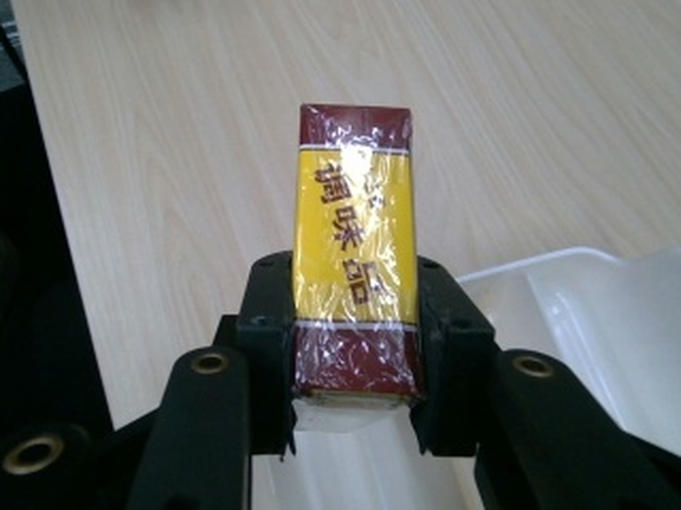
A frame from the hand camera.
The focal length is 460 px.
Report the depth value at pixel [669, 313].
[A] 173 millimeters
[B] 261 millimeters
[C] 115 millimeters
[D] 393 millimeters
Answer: [B] 261 millimeters
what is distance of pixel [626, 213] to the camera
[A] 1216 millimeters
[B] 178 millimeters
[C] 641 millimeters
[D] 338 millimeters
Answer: [D] 338 millimeters
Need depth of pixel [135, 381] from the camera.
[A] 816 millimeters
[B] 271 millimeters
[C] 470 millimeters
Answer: [B] 271 millimeters
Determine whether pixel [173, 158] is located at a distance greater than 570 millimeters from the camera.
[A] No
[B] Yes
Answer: [A] No
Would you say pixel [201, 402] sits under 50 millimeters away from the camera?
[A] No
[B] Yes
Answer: [A] No
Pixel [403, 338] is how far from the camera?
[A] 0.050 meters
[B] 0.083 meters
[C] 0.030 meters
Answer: [B] 0.083 meters
